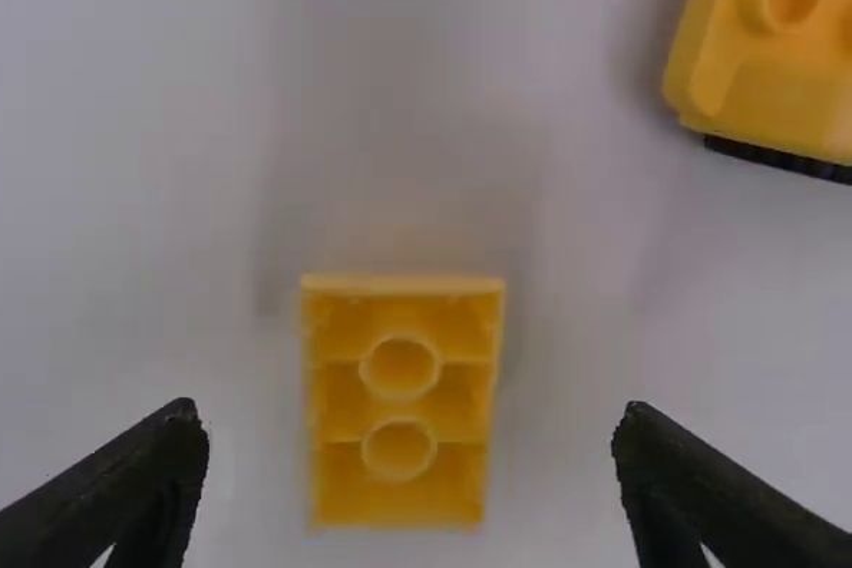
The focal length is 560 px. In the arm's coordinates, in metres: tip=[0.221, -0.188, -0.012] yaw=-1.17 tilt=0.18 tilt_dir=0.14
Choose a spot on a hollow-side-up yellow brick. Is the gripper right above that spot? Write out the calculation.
Hollow-side-up yellow brick: pixel (403, 436)
Spot straight below the gripper: (408, 432)
Error right in the picture ≈ -0.001 m
Error up in the picture ≈ -0.002 m
Picture right, in the arm's axes = (cos(yaw), sin(yaw)) = (cos(-1.17), sin(-1.17)) = (0.390, -0.921)
Picture up, in the arm's axes = (-sin(yaw), cos(yaw)) = (0.921, 0.390)
Move = error right × picture right + error up × picture up = -0.001 × (0.390, -0.921) + (-0.002) × (0.921, 0.390) = (-0.002, 0.000) m
New position = tip + move = (0.221, -0.188) + (-0.002, 0.000) = (0.219, -0.188) m
Distance to move = √((-0.002)² + 0.000²) = 0.002 m
Lined up (within 0.02 m)? 0.002 < 0.02, so yes
